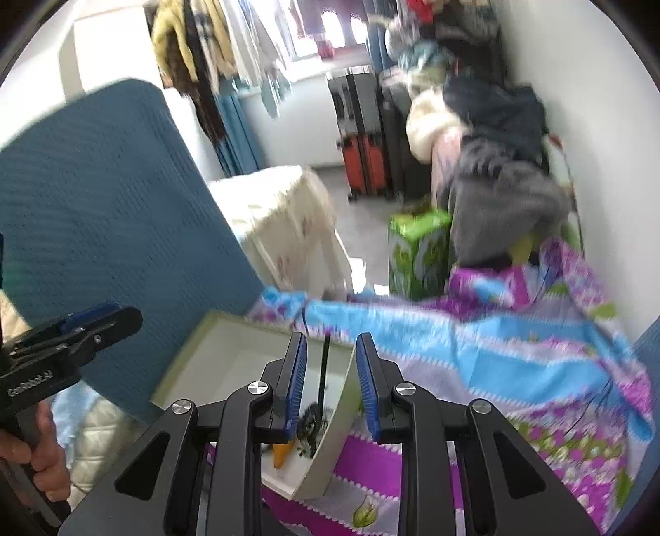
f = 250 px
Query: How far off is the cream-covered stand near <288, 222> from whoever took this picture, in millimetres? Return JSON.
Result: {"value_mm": 629}
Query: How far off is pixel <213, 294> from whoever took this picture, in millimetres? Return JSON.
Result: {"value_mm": 391}
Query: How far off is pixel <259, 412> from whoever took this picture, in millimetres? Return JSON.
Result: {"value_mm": 70}
